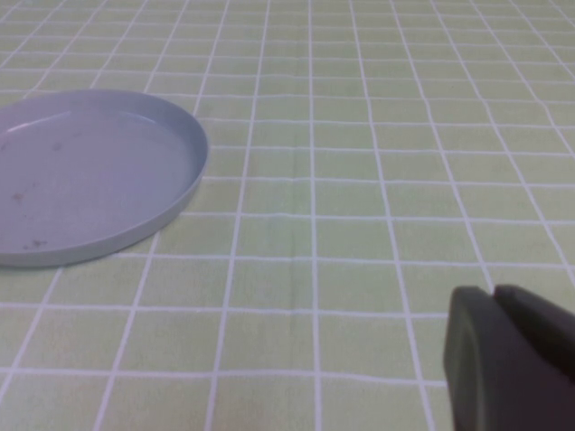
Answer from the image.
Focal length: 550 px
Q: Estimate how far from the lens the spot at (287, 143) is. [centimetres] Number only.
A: 46.4
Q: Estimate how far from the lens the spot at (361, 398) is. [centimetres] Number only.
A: 27.2
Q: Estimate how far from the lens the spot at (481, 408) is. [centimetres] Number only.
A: 7.4
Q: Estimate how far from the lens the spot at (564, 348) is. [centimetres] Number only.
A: 8.9
